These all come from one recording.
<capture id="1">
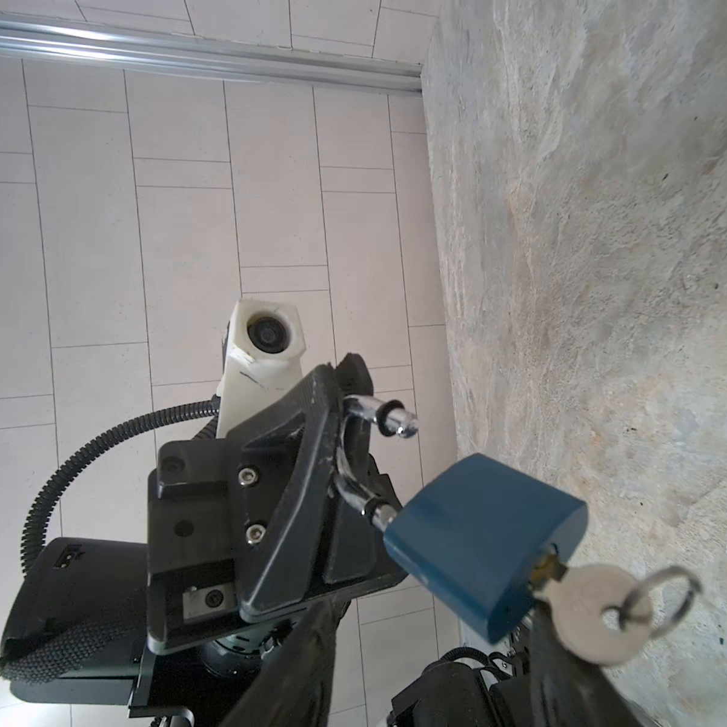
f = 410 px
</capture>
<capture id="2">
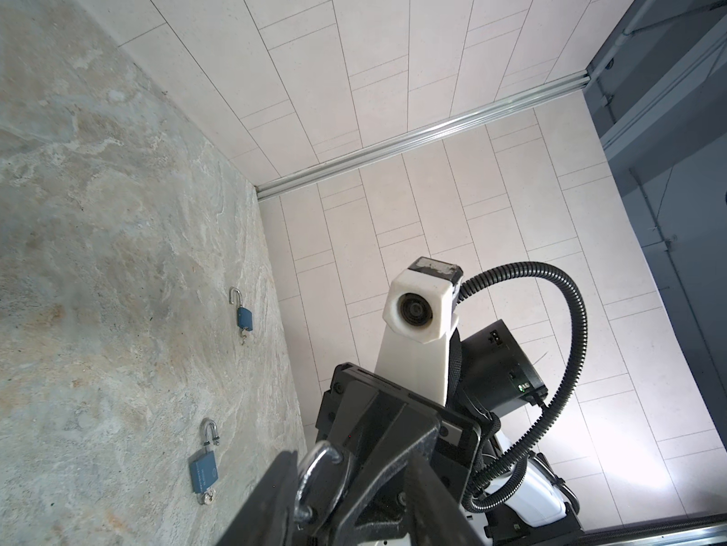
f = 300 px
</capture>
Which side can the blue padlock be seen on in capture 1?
Right

